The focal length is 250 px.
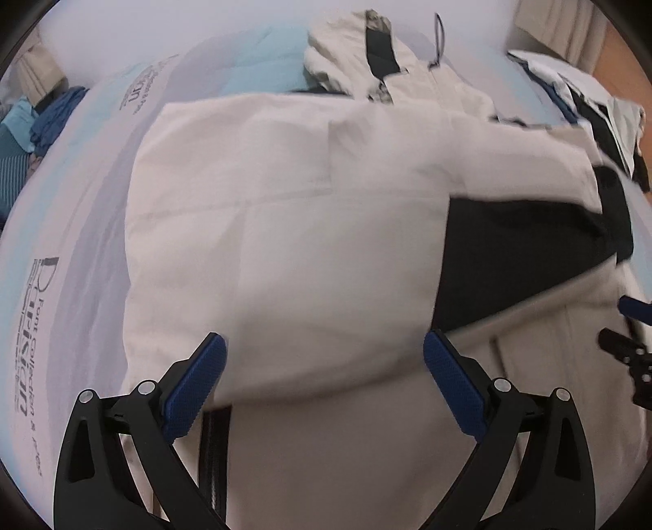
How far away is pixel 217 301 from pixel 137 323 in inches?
2.02

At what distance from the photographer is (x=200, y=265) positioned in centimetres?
11.3

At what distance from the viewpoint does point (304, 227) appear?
4.97 inches

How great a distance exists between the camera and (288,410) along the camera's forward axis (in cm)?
10.3

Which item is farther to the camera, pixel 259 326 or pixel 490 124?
pixel 490 124

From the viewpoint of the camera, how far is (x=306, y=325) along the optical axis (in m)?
0.113

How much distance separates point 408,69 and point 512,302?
31.9 centimetres

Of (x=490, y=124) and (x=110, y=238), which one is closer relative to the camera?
(x=110, y=238)

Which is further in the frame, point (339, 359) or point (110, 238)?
point (110, 238)

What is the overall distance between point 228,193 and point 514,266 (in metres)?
0.176

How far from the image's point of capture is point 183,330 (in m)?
0.107

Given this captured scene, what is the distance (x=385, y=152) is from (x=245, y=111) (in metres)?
0.098

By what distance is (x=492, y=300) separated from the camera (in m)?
0.119

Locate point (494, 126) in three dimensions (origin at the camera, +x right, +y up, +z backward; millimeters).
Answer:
(168, 140, -176)

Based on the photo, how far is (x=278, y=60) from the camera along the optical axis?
32.2 cm

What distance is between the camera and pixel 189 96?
11.20 inches

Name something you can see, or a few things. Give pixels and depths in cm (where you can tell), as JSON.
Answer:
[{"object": "bed sheet", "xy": [41, 326]}, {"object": "black panel", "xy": [509, 252], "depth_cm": 12.8}, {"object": "large cream hooded jacket", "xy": [306, 204], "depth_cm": 13.0}]

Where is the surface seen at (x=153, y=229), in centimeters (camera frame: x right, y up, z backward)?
(-9.5, 2.1, -11.4)
